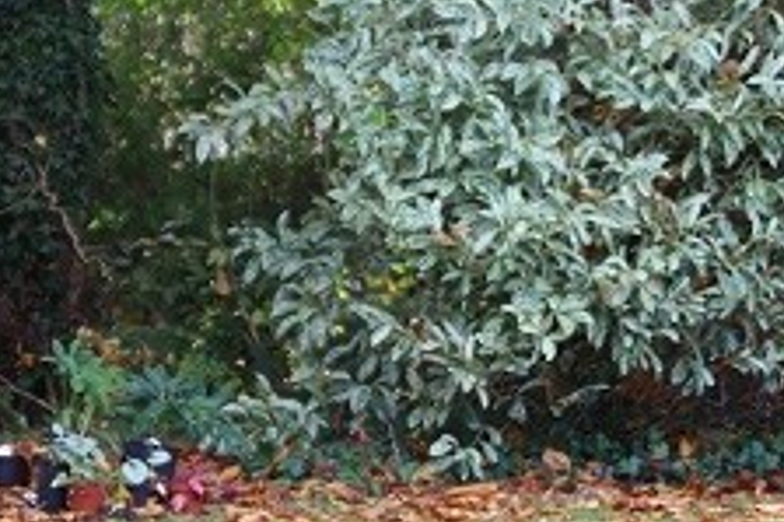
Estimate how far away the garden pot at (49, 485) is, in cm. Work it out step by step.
Edges: (49, 458), (47, 513)
Actual span: about 20.1 cm
Span in pixels = sqrt((49 - 47)^2 + (513 - 458)^2) = 55 px
Focal length: about 3200 px
Depth = focal length * actual span / span in pixels = 3200 * 20.1 / 55 = 1169.5 cm
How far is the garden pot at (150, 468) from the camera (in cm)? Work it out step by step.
Edges: (145, 437), (145, 506)
Actual span: about 24.9 cm
Span in pixels = 506 - 437 = 69 px
Depth = focal length * actual span / span in pixels = 3200 * 24.9 / 69 = 1154.8 cm
